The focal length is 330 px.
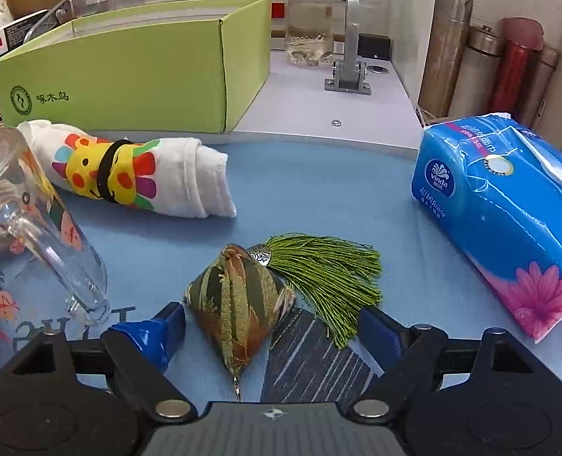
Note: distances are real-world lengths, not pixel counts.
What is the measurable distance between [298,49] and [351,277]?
0.306m

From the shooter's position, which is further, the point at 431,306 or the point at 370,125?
the point at 370,125

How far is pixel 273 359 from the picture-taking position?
0.476ft

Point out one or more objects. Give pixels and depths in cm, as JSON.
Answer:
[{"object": "green box", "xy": [137, 73], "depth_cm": 21.7}, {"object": "dark striped cloth", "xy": [314, 367], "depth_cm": 14.2}, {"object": "rolled white cloth", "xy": [146, 174], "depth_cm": 17.6}, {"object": "blue tissue pack", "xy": [517, 222], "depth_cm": 13.6}, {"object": "brocade sachet", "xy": [237, 301], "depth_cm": 13.0}, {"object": "blue mat", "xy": [309, 186], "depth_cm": 22.5}]

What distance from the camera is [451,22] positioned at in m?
0.371

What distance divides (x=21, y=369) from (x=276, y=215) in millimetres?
165

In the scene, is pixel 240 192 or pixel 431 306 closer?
pixel 431 306

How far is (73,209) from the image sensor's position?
0.212 meters

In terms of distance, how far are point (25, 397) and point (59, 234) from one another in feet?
0.333

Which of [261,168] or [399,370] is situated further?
[261,168]

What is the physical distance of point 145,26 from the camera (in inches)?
7.46

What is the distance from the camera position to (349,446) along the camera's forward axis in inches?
1.83

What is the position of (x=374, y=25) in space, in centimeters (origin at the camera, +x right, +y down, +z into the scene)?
(14.2, -30.5, 42.9)

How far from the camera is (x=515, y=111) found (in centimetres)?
44.2

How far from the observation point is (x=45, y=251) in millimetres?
98

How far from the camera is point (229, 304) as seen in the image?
0.425 feet

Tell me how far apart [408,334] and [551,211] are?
0.110 metres

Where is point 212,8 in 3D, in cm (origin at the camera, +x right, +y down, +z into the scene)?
(-7.4, -23.9, 30.7)
